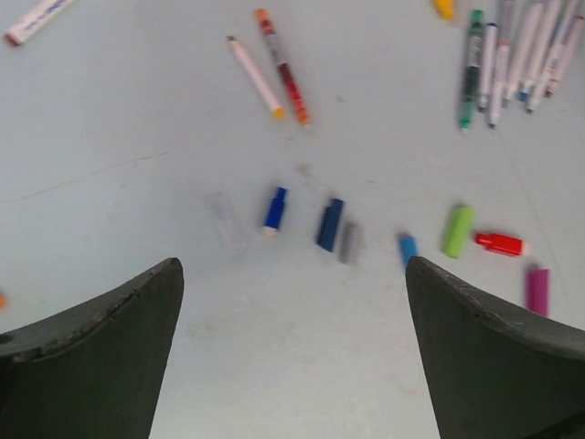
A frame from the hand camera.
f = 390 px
Prompt: ok so pixel column 90, row 415 and pixel column 337, row 100, which one is further away from the camera in this shot
Return JSON.
Response: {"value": "pixel column 337, row 100"}

Prompt: Pixel column 374, row 408 and pixel column 107, row 94: which of them is farther from the lens? Return JSON.
Response: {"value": "pixel column 107, row 94"}

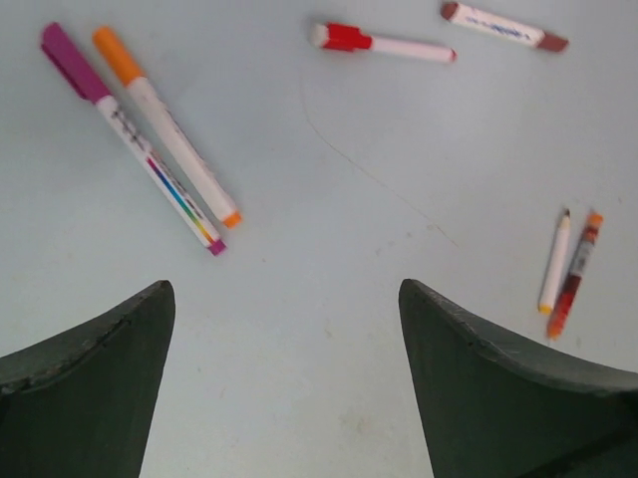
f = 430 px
Prompt: ok so pixel column 140, row 272 and pixel column 264, row 21, which one is further away from the camera in this shot
Return JSON.
Response: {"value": "pixel column 264, row 21"}

Prompt: Pixel column 3, row 160 and pixel column 630, row 202: which of them is farther from the lens? Return JSON.
Response: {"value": "pixel column 630, row 202"}

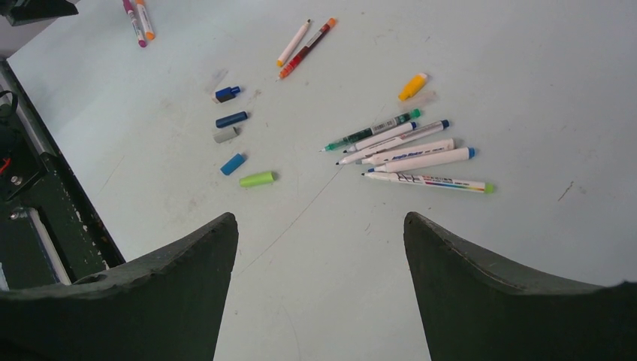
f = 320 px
Prompt: ok so pixel column 222, row 232 and pixel column 27, row 69, which one is further away from the camera in this shot
Return JSON.
Response: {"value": "pixel column 27, row 69"}

Prompt: Pixel column 350, row 156 and pixel column 341, row 40: which of them is farther from the lens? Return JSON.
Response: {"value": "pixel column 341, row 40"}

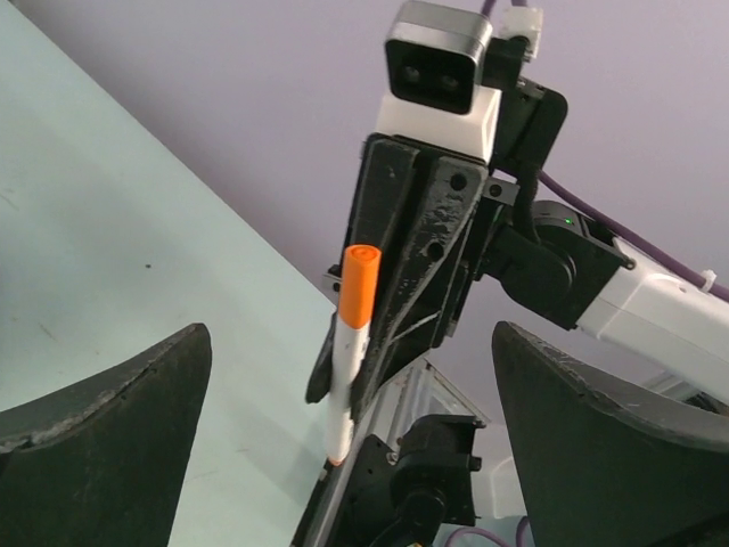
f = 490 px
Prompt: ok so pixel column 601, row 304 and pixel column 235, row 446, which one is further away from the camera in this shot
Return JSON.
Response: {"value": "pixel column 235, row 446"}

Prompt: Pixel column 152, row 291 and pixel column 424, row 301: which of them is farther from the lens? Return JSON.
Response: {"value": "pixel column 152, row 291"}

